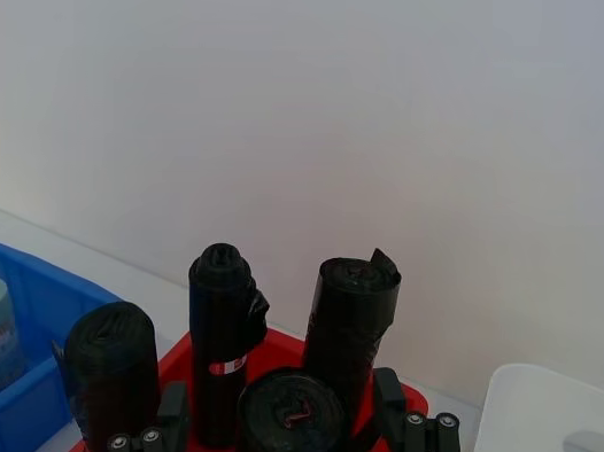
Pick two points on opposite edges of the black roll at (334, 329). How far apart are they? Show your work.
Real size ≈ 4.2 cm
Edge pixels: (309, 324), (380, 338)
Apparent size = √((380 − 309)² + (338 − 324)²) = 72 px
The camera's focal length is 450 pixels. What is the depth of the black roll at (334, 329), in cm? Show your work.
Distance from the camera = focal length × real size / apparent size = 450 × 4.2 / 72 = 26.2 cm
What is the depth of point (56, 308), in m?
0.40
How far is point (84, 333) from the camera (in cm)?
19.9
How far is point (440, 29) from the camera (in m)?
0.29
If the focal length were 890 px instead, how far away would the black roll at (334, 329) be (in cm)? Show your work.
Distance from the camera = focal length × real size / apparent size = 890 × 4.2 / 72 = 51.9 cm
